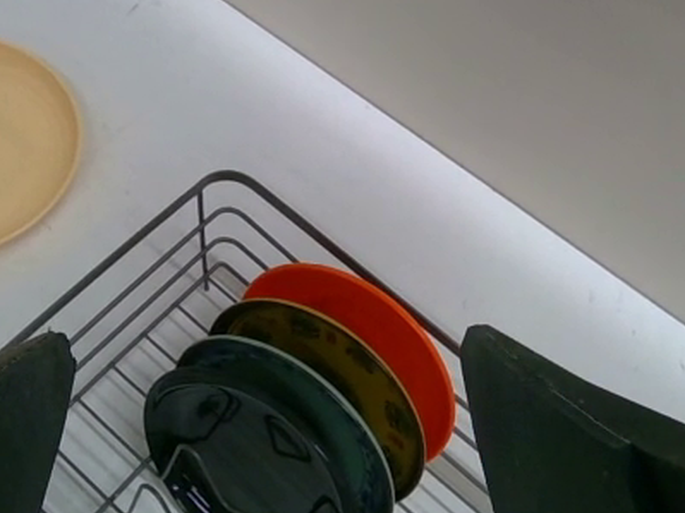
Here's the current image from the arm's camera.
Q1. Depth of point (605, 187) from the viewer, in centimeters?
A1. 53.3cm

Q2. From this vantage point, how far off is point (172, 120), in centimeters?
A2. 55.5cm

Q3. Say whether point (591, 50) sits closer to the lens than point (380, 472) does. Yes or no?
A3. No

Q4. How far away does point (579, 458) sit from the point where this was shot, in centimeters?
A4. 9.1cm

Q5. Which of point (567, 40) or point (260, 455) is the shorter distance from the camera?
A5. Point (260, 455)

